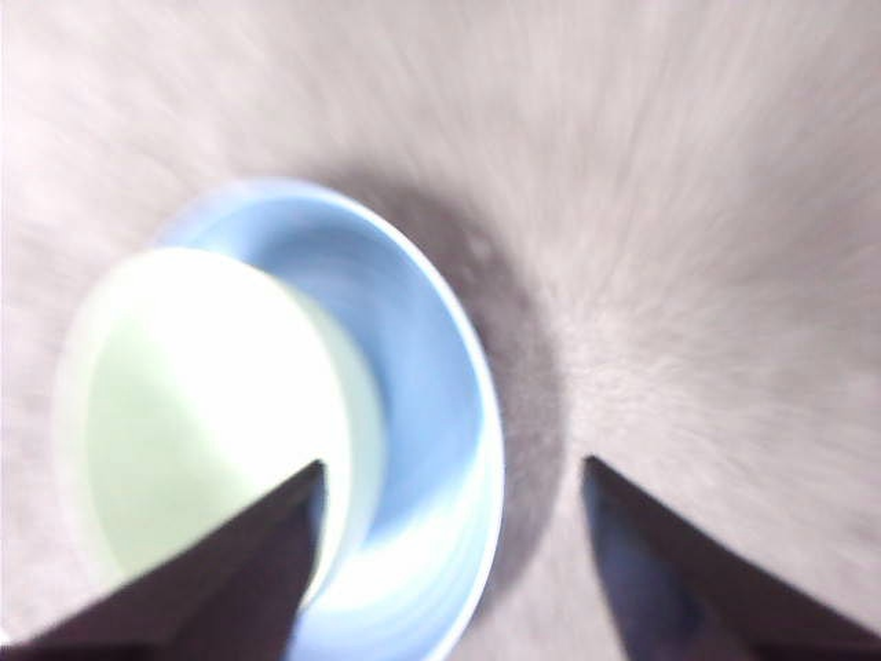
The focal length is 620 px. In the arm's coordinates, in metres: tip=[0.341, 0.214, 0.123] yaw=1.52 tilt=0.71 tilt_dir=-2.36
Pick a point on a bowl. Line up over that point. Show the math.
Bowl: pixel (194, 415)
Going straight down, the gripper lands at: (604, 441)
Error right in the picture ≈ -0.169 m
Error up in the picture ≈ 0.002 m
Picture right, in the arm's axes = (cos(yaw), sin(yaw)) = (cos(1.52), sin(1.52)) = (0.051, 0.999)
Picture up, in the arm's axes = (-sin(yaw), cos(yaw)) = (-0.999, 0.051)
Move = error right × picture right + error up × picture up = -0.169 × (0.051, 0.999) + 0.002 × (-0.999, 0.051) = (-0.011, -0.169) m
Goal = tip + move = (0.341, 0.214) + (-0.011, -0.169) = (0.330, 0.045) m
Length of the move = √((-0.011)² + (-0.169)²) = 0.169 m
Lined up already (within 0.02 m)? 0.169 ≥ 0.02, so no
